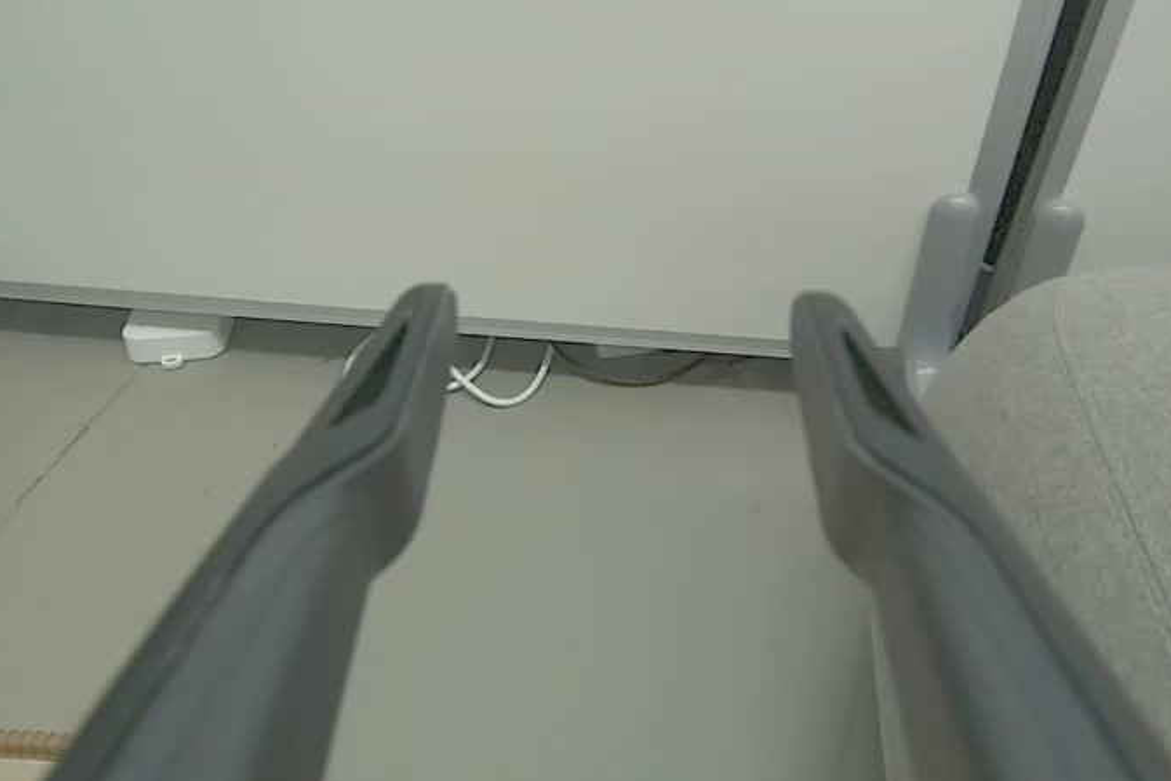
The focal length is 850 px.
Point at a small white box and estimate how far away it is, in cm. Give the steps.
Location: (167, 334)
Edge pixels: (124, 337), (226, 343)
Apparent span = √((226 - 124)² + (343 - 337)²) = 102 px
Real span ≈ 9.8 cm
Depth = focal length × real span / apparent span = 850 × 9.8 / 102 = 81.7 cm
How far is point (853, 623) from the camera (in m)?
0.628
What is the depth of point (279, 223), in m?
0.750
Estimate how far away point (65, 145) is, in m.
0.723
